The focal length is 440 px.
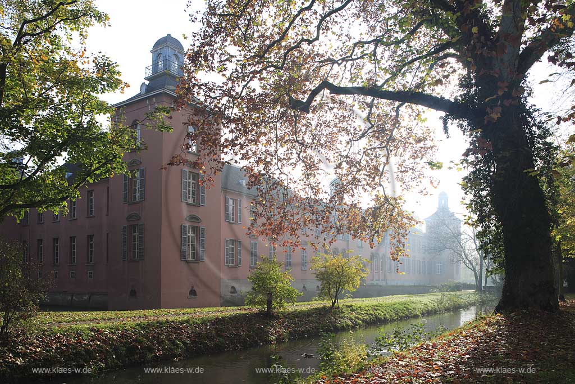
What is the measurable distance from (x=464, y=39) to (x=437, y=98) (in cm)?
149

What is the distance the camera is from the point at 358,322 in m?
21.9

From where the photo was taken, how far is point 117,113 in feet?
80.5

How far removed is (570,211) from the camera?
632 inches

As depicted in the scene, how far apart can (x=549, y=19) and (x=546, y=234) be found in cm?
455

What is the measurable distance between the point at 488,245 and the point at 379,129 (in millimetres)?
4565

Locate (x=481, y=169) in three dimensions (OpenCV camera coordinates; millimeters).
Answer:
(4748, -550, 10758)

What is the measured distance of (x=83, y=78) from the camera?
1333 centimetres

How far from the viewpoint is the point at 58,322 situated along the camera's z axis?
45.0 feet

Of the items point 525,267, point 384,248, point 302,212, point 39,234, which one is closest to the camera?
point 525,267

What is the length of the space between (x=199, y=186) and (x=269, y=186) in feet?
44.9

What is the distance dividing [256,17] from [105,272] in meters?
20.5

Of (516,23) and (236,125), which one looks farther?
(236,125)

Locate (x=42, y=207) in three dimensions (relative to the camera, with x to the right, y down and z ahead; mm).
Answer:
(-8028, 515, 14398)

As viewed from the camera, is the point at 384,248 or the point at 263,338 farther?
the point at 384,248

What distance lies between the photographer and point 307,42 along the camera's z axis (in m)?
11.4

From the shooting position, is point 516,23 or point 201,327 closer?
point 516,23

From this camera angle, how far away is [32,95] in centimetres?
1309

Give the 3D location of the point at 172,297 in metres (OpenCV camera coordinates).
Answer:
(-5.92, 5.41, 22.55)

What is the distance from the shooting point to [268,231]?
11.8m

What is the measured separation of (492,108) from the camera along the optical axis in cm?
980

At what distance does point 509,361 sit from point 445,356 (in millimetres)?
1166

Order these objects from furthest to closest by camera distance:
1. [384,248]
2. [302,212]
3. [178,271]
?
[384,248] → [178,271] → [302,212]
